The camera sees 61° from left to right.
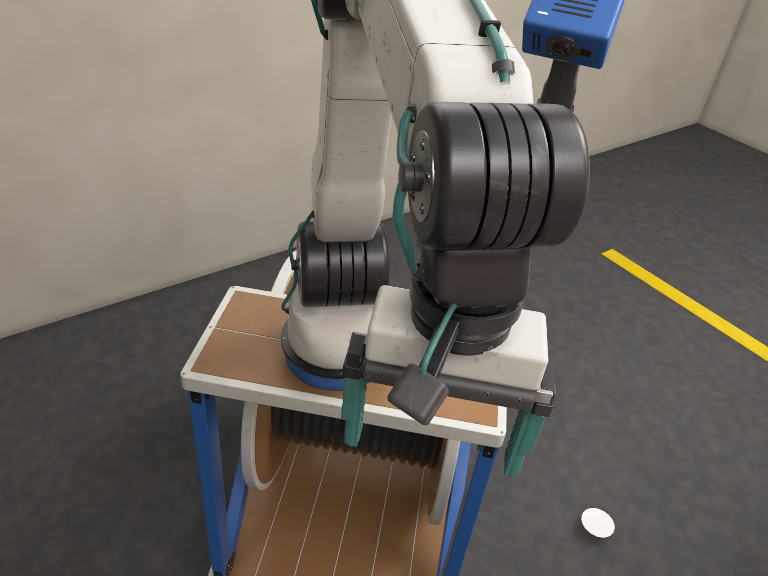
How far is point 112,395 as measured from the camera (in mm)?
2053

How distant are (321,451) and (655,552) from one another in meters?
0.957

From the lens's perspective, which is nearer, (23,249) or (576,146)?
(576,146)

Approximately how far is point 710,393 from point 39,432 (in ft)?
7.213

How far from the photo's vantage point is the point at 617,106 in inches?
143.79

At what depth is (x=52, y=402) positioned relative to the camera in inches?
79.13

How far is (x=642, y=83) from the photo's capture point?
367.5 centimetres

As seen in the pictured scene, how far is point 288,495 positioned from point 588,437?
39.39 inches

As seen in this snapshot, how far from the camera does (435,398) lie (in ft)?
1.092

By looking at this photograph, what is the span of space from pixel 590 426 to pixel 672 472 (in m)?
0.272

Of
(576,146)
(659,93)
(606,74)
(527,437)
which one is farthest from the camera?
(659,93)

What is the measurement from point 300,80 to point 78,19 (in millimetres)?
763

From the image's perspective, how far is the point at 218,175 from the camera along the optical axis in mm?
2360

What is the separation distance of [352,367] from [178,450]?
1.639 metres

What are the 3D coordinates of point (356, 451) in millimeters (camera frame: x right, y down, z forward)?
(-62, 369, 1473)

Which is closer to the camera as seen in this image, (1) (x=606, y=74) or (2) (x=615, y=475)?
(2) (x=615, y=475)

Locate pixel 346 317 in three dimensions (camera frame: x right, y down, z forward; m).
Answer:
(-0.057, 0.045, 0.994)

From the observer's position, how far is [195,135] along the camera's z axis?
2219mm

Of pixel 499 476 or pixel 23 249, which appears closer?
pixel 499 476

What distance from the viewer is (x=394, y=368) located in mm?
418

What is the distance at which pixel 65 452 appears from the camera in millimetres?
1873

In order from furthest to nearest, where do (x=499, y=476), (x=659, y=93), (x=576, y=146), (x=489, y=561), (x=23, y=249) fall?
(x=659, y=93)
(x=23, y=249)
(x=499, y=476)
(x=489, y=561)
(x=576, y=146)

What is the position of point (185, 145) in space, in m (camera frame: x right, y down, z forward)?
(-0.674, -0.484, 2.218)
